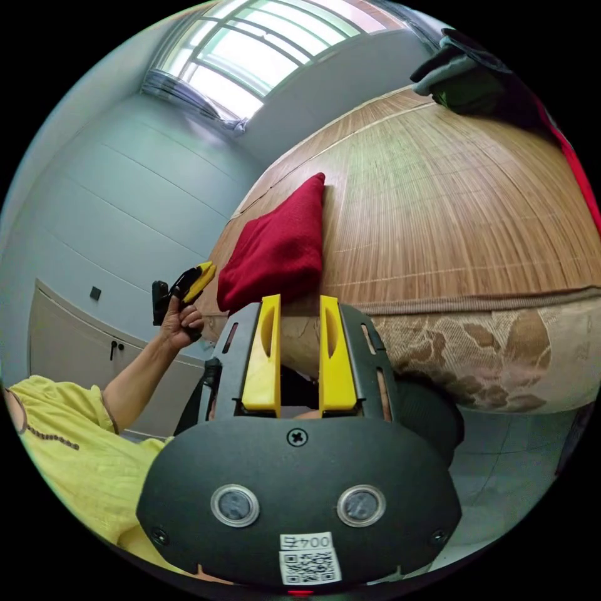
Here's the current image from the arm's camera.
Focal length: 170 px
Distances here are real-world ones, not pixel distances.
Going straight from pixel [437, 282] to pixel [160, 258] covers 2.175 meters.
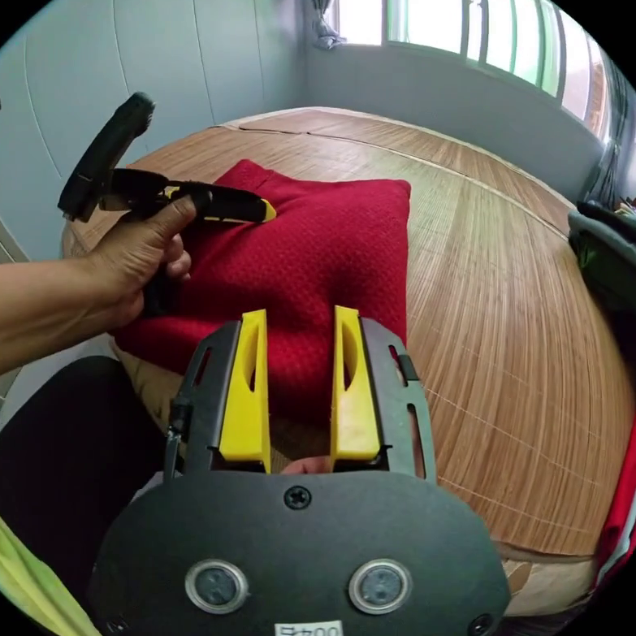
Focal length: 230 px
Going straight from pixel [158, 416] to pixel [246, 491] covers 0.247 meters.
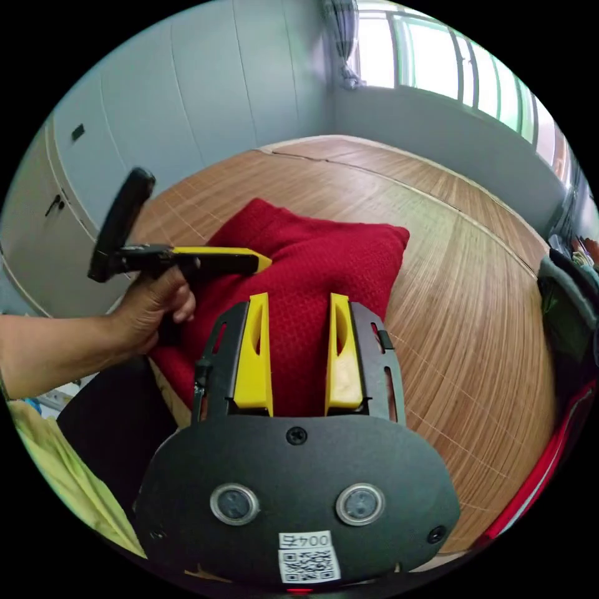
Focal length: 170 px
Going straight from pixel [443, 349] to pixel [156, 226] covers 0.905 meters.
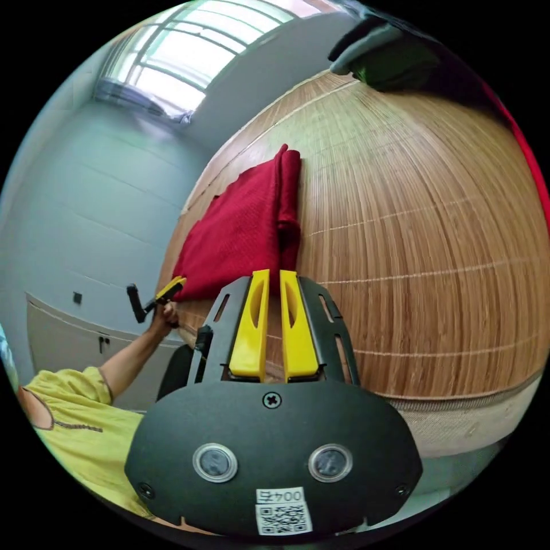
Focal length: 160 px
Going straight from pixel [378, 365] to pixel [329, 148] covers 0.393 meters.
